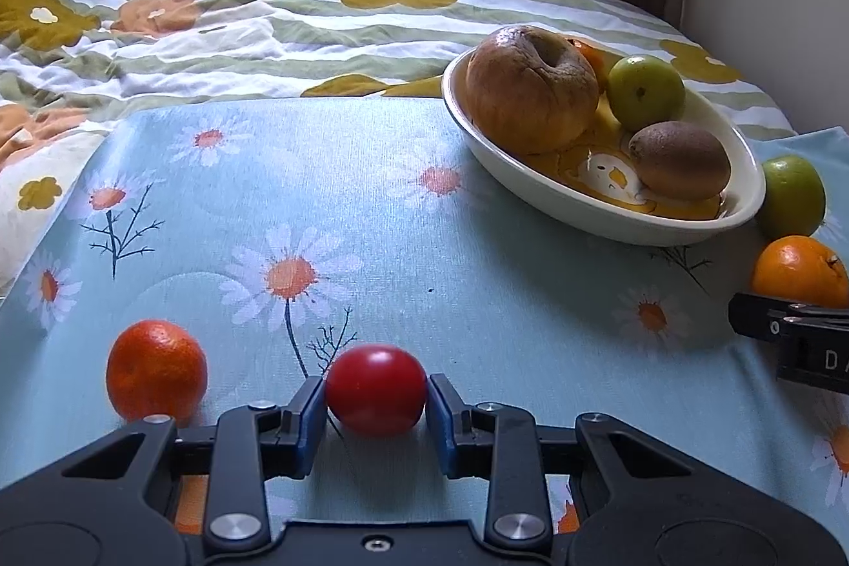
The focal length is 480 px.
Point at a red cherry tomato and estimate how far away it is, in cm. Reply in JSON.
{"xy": [376, 386], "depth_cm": 13.7}
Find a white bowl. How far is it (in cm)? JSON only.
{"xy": [562, 202], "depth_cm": 19.6}
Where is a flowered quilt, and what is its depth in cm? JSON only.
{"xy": [14, 86], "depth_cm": 70.7}
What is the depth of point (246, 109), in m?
0.30
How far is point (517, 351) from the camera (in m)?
0.18
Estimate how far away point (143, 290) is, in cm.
20.2
